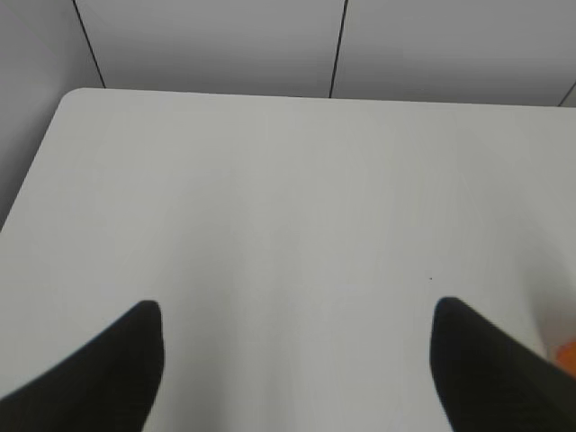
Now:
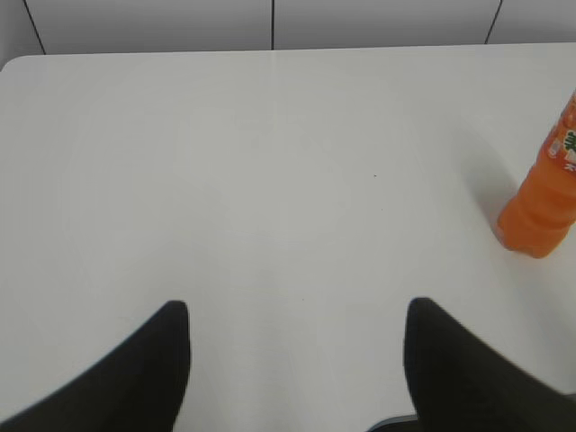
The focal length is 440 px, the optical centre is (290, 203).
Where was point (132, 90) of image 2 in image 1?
[170, 172]
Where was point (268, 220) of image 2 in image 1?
[296, 350]
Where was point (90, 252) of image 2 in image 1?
hidden
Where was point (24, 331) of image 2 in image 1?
out of view
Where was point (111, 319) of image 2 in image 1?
out of view
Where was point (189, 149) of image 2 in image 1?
[222, 252]
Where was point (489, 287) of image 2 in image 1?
out of view
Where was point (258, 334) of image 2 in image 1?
out of view
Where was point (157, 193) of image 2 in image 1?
[189, 308]
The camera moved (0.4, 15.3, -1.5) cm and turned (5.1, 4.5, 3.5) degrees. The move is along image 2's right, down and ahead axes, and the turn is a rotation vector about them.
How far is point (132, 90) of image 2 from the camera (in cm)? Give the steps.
In image 1: (170, 172)
Lens distortion: small
Corrected for the turn = (170, 172) rotated by (-5.1, -4.5, -3.5) degrees = (132, 220)
Parallax in y = 220 − 90 = 130 px
Pixels from centre = 220 − 203 = 17 px
Depth = (focal length × move down − pixels from centre × move ahead) ÷ parallax = (440 × 15.3 − 17 × (-1.5)) ÷ 130 = (6732 − (-25.5)) ÷ 130 = 6757.5 ÷ 130 = 52.0 cm
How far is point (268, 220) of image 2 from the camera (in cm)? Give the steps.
In image 1: (296, 350)
Lens distortion: small
Corrected for the turn = (296, 350) rotated by (-5.1, -4.5, -3.5) degrees = (272, 396)
Parallax in y = 396 − 220 = 176 px
Pixels from centre = 396 − 203 = 193 px
Depth = (focal length × move down − pixels from centre × move ahead) ÷ parallax = (440 × 15.3 − 193 × (-1.5)) ÷ 176 = (6732 − (-289.5)) ÷ 176 = 7021.5 ÷ 176 = 39.9 cm
